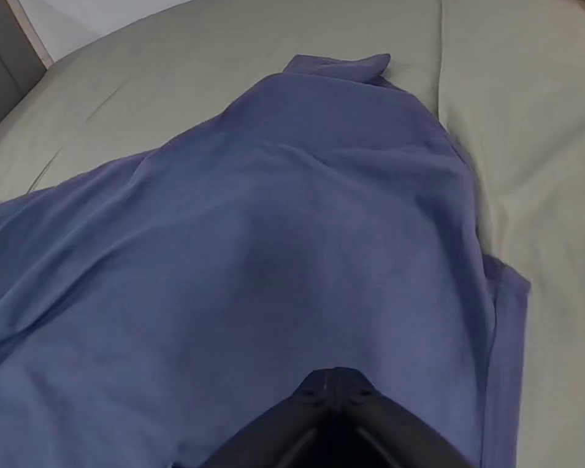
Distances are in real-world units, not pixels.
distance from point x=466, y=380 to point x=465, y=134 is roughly 0.20 m
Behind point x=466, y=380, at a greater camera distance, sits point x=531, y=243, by 0.03 m.
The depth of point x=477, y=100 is 0.28 m.
